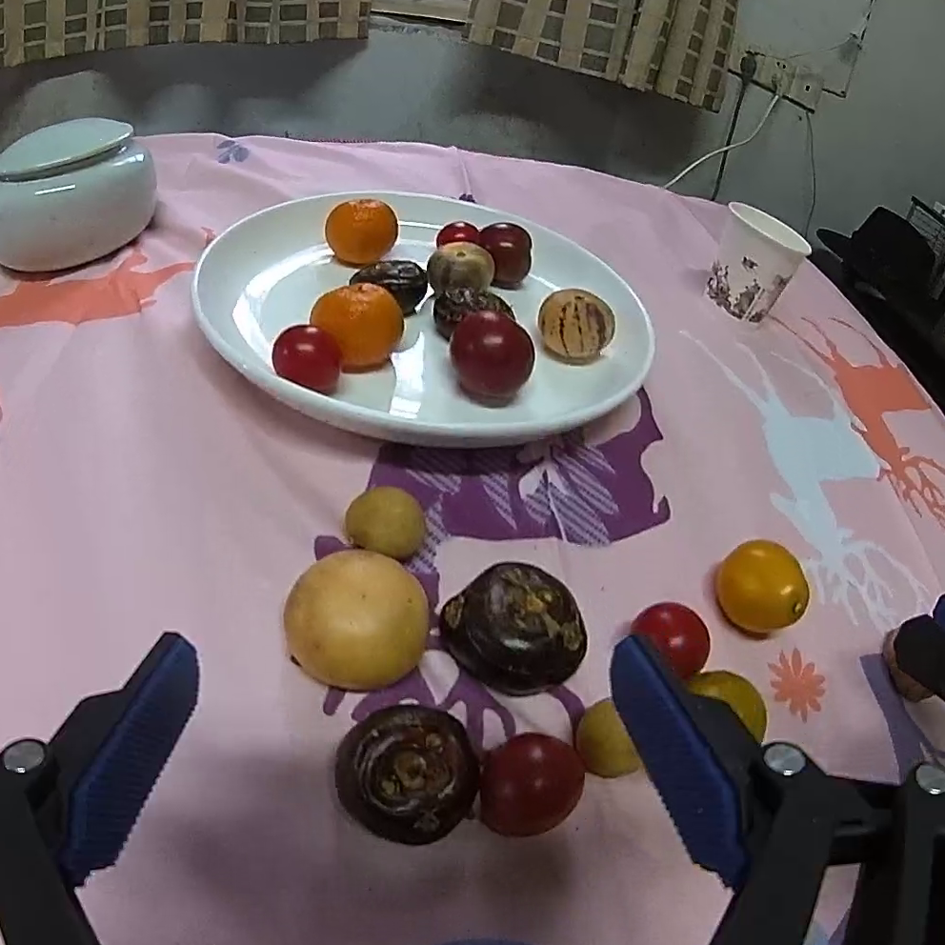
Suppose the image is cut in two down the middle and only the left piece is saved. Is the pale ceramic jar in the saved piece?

Yes.

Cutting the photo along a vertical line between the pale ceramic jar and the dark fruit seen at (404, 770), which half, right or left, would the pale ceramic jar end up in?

Left.

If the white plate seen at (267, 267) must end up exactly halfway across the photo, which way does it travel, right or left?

Right.

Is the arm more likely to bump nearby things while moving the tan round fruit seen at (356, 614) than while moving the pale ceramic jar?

No.

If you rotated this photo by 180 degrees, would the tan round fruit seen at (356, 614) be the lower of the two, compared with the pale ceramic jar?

No.

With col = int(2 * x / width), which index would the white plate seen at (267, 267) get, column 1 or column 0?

Column 0.

